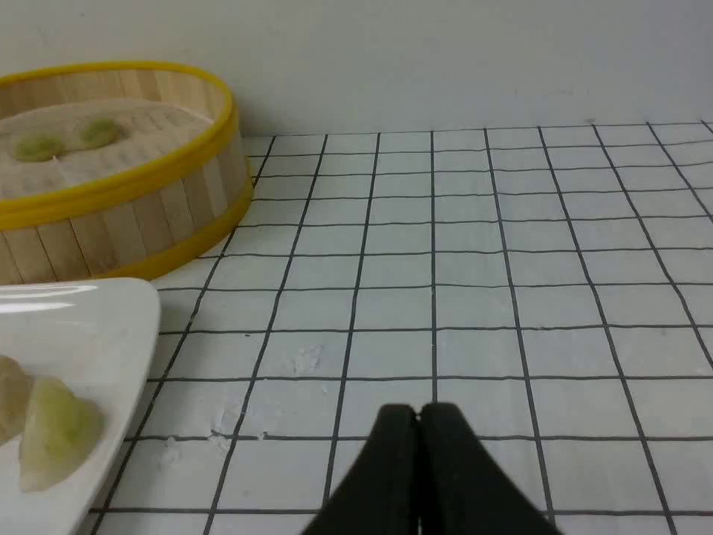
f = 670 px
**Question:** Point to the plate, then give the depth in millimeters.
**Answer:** <92, 319>, 383 mm

